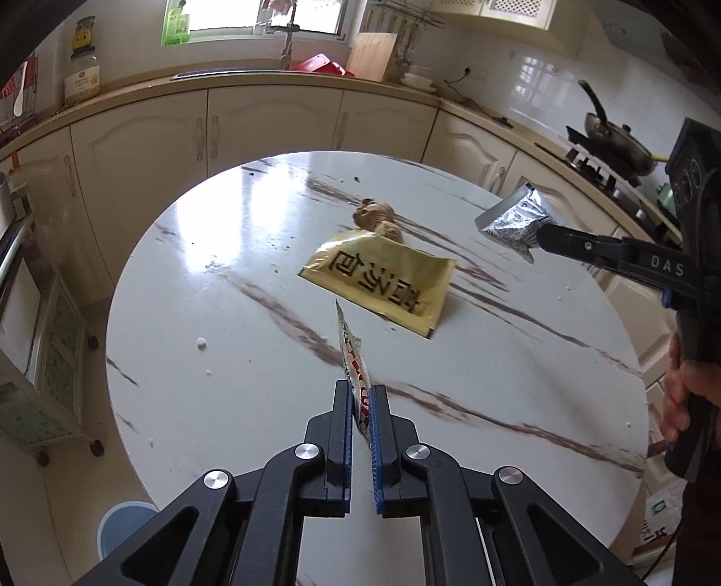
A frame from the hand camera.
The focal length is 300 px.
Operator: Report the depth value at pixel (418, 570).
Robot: Roughly 10.2 cm.
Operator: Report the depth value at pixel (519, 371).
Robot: Roughly 20.7 cm.
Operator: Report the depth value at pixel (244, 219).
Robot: Roughly 26.7 cm.
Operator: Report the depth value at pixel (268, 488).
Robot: Roughly 5.9 cm.
